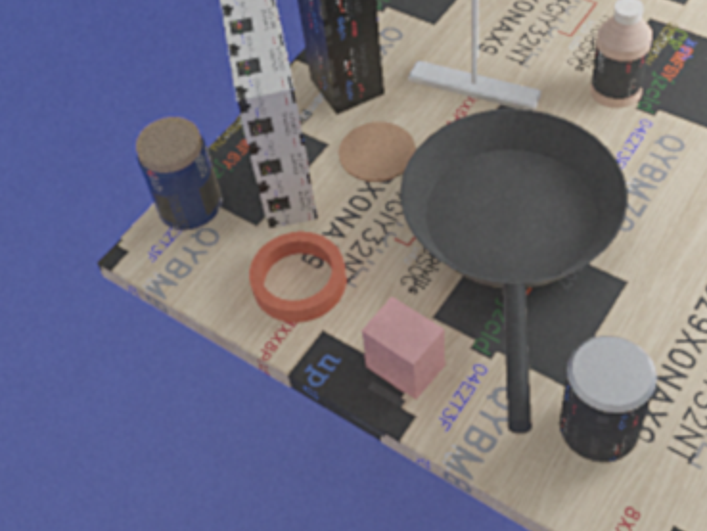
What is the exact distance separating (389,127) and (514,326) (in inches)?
13.35

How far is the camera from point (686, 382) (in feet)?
3.224

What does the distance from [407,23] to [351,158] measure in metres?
0.241

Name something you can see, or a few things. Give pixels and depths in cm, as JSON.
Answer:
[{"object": "pan", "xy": [514, 213], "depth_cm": 111.1}, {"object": "box", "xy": [269, 104], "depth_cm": 97.7}, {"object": "can", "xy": [606, 397], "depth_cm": 86.0}]

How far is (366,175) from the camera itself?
1161mm

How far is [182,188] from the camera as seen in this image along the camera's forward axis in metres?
1.077

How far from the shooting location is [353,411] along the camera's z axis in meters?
0.995

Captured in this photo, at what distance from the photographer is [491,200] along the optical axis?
112.5 cm

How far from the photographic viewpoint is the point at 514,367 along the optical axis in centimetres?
93.6

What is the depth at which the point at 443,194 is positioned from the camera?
1135 millimetres

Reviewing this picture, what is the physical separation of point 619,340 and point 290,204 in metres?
0.392

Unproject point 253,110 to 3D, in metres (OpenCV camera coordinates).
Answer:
(-0.097, -0.152, 0.979)

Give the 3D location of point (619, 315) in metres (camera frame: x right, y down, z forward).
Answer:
(0.269, 0.049, 1.031)

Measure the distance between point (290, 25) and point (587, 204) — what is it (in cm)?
131.0

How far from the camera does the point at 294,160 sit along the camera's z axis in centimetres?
104.8
